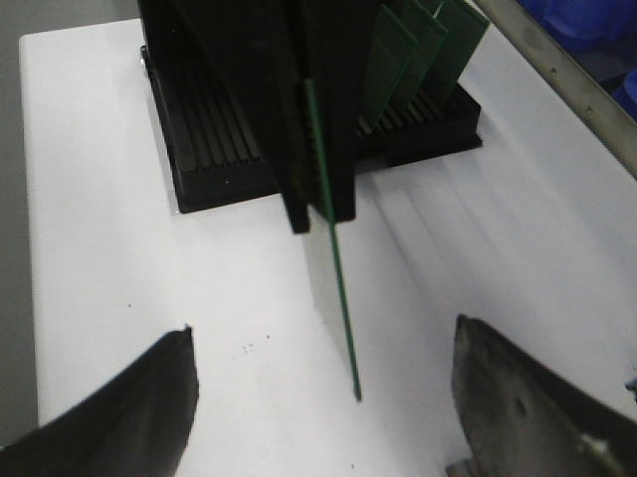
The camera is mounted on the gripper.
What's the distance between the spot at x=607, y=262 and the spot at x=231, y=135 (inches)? Best guess: 12.0 in.
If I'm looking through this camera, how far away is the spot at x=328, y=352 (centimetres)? It's roughly 32.4 cm from the lens.
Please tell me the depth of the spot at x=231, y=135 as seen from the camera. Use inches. 14.9 in.
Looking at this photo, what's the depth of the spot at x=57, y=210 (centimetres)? About 37.0 cm.
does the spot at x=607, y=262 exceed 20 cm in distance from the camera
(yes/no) Yes
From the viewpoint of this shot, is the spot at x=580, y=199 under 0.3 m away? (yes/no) No
